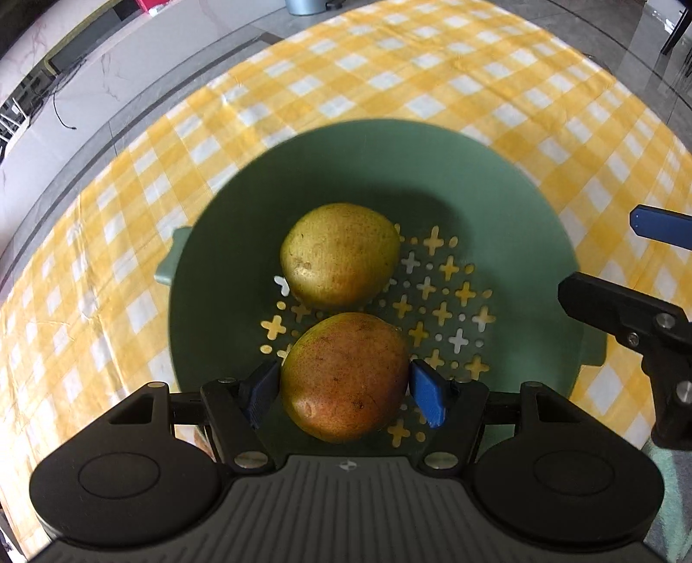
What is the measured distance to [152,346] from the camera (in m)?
0.22

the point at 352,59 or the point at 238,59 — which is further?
the point at 238,59

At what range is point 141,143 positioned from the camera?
0.30 metres

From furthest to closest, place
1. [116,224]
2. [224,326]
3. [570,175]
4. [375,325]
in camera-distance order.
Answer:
1. [116,224]
2. [570,175]
3. [224,326]
4. [375,325]

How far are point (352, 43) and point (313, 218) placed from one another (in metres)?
0.30

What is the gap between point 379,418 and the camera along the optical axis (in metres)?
0.12

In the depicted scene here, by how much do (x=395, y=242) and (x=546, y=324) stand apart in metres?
0.09

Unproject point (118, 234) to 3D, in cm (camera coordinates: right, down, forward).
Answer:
(-23.0, -5.6, 26.2)

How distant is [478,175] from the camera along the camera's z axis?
0.16 metres

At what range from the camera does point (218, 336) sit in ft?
0.52

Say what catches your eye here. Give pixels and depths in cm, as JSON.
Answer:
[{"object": "reddish pear", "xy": [346, 373], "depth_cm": 12.1}, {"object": "greenish pear", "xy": [340, 254], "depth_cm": 15.9}, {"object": "green colander bowl", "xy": [225, 243], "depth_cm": 16.4}]

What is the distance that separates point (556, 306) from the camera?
13.3 centimetres

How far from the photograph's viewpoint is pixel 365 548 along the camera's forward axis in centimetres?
3.8

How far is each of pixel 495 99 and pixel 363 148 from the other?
0.19 metres

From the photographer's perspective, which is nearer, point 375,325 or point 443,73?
point 375,325

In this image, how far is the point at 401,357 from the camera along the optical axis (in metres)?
0.13

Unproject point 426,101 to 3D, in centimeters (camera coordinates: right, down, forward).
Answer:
(7.5, -17.7, 26.1)

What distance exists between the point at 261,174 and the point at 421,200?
10.1 cm
